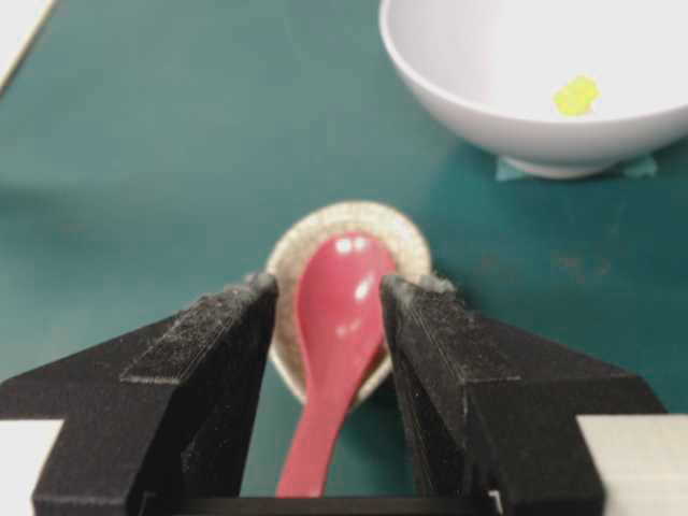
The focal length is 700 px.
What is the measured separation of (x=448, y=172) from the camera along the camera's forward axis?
0.321m

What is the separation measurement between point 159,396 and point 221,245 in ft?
0.776

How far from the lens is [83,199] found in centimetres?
36.1

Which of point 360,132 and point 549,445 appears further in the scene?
point 360,132

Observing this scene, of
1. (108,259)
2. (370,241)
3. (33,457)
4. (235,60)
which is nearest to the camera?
(33,457)

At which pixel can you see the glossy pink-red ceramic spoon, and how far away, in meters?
(337, 321), 0.252 meters

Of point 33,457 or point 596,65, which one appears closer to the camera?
point 33,457

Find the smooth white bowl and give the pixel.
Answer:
(473, 102)

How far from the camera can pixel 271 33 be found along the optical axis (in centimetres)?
43.9

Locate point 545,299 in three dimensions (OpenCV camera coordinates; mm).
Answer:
(79, 12, 268)

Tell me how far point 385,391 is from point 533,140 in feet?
0.345

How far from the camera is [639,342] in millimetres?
249

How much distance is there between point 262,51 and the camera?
0.426 m

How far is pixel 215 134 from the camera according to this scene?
1.234 feet

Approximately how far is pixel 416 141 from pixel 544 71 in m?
0.071

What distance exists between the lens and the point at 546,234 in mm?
287

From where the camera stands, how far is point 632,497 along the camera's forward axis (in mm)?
71

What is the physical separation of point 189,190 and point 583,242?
0.188 m

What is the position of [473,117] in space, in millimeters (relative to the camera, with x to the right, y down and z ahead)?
(48, -54, 249)
